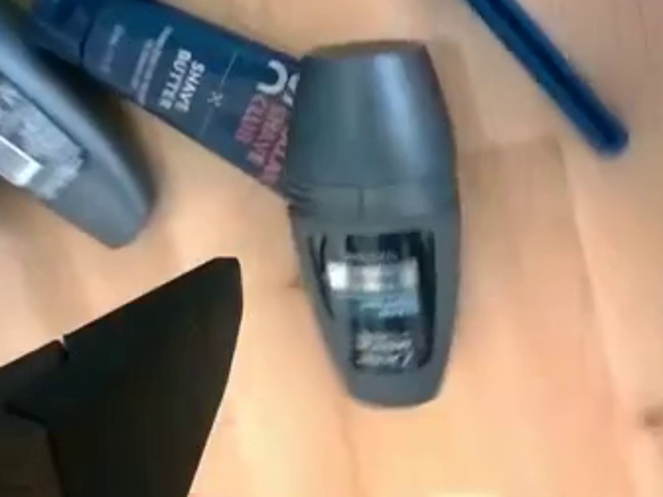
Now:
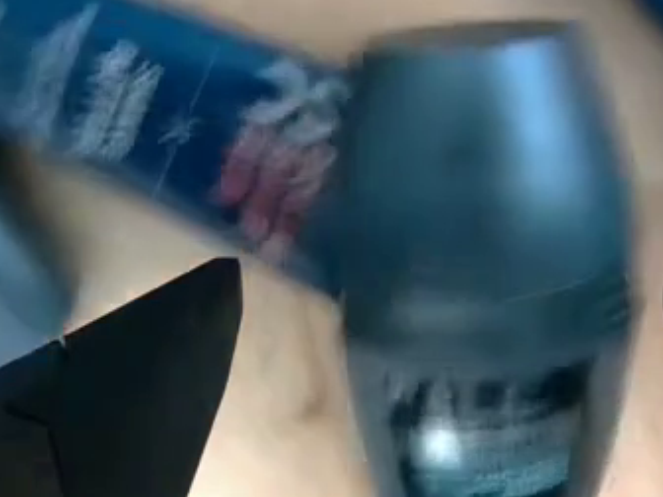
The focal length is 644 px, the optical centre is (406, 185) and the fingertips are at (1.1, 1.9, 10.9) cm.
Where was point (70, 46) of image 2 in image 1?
[163, 48]
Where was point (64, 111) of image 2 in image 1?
[152, 86]
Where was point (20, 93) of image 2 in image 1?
[131, 74]
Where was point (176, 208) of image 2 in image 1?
[212, 145]
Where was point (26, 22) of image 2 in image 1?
[141, 34]
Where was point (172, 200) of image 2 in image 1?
[210, 140]
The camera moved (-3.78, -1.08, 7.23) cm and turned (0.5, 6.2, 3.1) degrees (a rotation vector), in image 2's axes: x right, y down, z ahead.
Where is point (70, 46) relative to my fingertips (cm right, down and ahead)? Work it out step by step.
Match in image 1: (163, 48)
Lens distortion: small
With the camera's turn undone = (163, 48) rotated by (-0.5, -6.2, -3.1) degrees = (73, 63)
Shift in y = 63 - 46 = 17 px
Pixels from centre = 63 - 185 = -122 px
Depth = (focal length * move down - pixels from centre * move ahead) / shift = (644 * (-1.08) - (-122) * 7.23) / 17 = (-695.52 - (-882.06)) / 17 = 186.54 / 17 = 11.0 cm
Right of the camera = (x - centre x) * depth / focal length = (70 - 406) * 11.0 / 644 = -5.7 cm
Down from the camera = (y - centre y) * depth / focal length = (46 - 185) * 11.0 / 644 = -2.4 cm
Offset = (right, down, depth) - fingertips = (-5.7, -2.4, 11.0) - (1.1, 1.9, 10.9) = (-6.8, -4.3, 0.1) cm
Would closing now pinch that exact spot? no
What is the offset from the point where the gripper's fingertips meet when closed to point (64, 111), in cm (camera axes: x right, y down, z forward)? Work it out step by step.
Match in image 1: (152, 86)
Lens distortion: small
With the camera's turn undone = (152, 86) rotated by (-0.5, -6.2, -3.1) degrees = (63, 103)
Shift in y = 103 - 111 = -8 px, too small to triangulate
Depth by eye ≈ 10.3 cm
Right of the camera = (x - centre x) * depth / focal length = (64 - 406) * 10.3 / 644 = -5.5 cm
Down from the camera = (y - centre y) * depth / focal length = (111 - 185) * 10.3 / 644 = -1.2 cm
Offset = (right, down, depth) - fingertips = (-5.5, -1.2, 10.3) - (1.1, 1.9, 10.9) = (-6.6, -3.1, -0.6) cm
Would closing now pinch that exact spot? no
